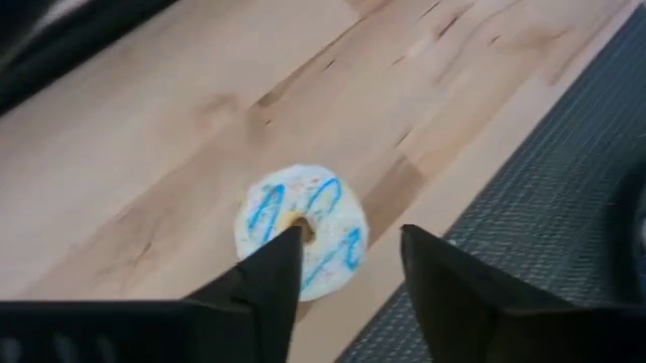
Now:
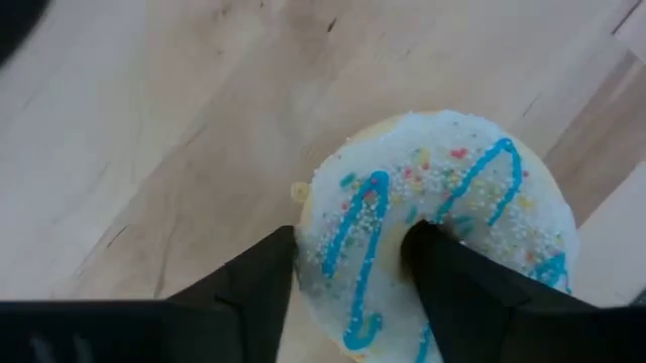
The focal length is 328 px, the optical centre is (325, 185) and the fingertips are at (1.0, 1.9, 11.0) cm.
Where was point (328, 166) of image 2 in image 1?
[257, 184]
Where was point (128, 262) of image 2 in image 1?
[128, 232]
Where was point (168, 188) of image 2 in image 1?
[164, 191]
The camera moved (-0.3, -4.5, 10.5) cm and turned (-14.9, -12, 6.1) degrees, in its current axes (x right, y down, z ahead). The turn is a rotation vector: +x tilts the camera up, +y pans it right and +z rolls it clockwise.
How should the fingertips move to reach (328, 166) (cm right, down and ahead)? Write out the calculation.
Same point in image 1: (257, 184)
Lens distortion: small
With the camera's turn undone = (257, 184) rotated by (14.9, 12, -6.1) degrees = (321, 101)
Disparity in y = 101 - 166 = -65 px
Pixels from centre = 101 - 185 = -84 px
Depth = (focal length * move down - pixels from centre * move ahead) / disparity = (328 * (-4.5) - (-84) * 10.5) / (-65) = (-1476 - (-882)) / (-65) = -594 / (-65) = 9.1 cm
Right of the camera = (x - centre x) * depth / focal length = (328 - 325) * 9.1 / 328 = 0.1 cm
Down from the camera = (y - centre y) * depth / focal length = (166 - 185) * 9.1 / 328 = -0.5 cm
From the fingertips = (right, down, depth) - fingertips = (0.1, -0.5, 9.1) - (1.0, 1.9, 11.0) = (-0.9, -2.4, -1.9) cm
Between the fingers? no
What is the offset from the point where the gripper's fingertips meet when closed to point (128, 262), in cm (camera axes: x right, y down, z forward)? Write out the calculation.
Same point in image 1: (128, 232)
Lens distortion: small
With the camera's turn undone = (128, 232) rotated by (14.9, 12, -6.1) degrees = (215, 161)
Disparity in y = 161 - 262 = -101 px
Pixels from centre = 161 - 185 = -24 px
Depth = (focal length * move down - pixels from centre * move ahead) / disparity = (328 * (-4.5) - (-24) * 10.5) / (-101) = (-1476 - (-252)) / (-101) = -1224 / (-101) = 12.1 cm
Right of the camera = (x - centre x) * depth / focal length = (128 - 325) * 12.1 / 328 = -7.3 cm
Down from the camera = (y - centre y) * depth / focal length = (262 - 185) * 12.1 / 328 = 2.8 cm
From the fingertips = (right, down, depth) - fingertips = (-7.3, 2.8, 12.1) - (1.0, 1.9, 11.0) = (-8.3, 0.9, 1.1) cm
Between the fingers? no
